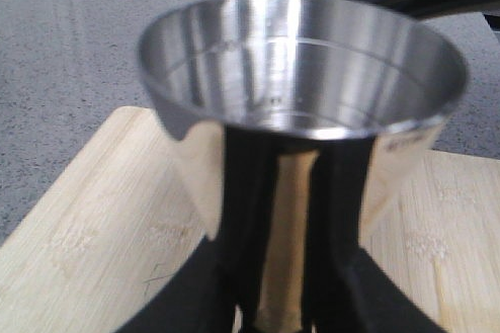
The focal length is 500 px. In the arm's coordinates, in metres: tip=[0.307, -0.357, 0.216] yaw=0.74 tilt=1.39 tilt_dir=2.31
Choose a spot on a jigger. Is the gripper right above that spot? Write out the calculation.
Jigger: at (299, 106)
Where the gripper would land: (278, 253)
Error right in the picture ≈ 0.002 m
Error up in the picture ≈ -0.001 m
Picture right, in the arm's axes = (cos(yaw), sin(yaw)) = (cos(0.74), sin(0.74)) = (0.738, 0.674)
Picture up, in the arm's axes = (-sin(yaw), cos(yaw)) = (-0.674, 0.738)
Move = error right * picture right + error up * picture up = 0.002 * (0.738, 0.674) + (-0.001) * (-0.674, 0.738) = (0.002, 0.001) m
Goal = tip + move = (0.307, -0.357) + (0.002, 0.001) = (0.309, -0.356) m
Length of the move = sqrt(0.002^2 + 0.001^2) = 0.002 m
Lined up (within 0.02 m)? 0.002 < 0.02, so yes
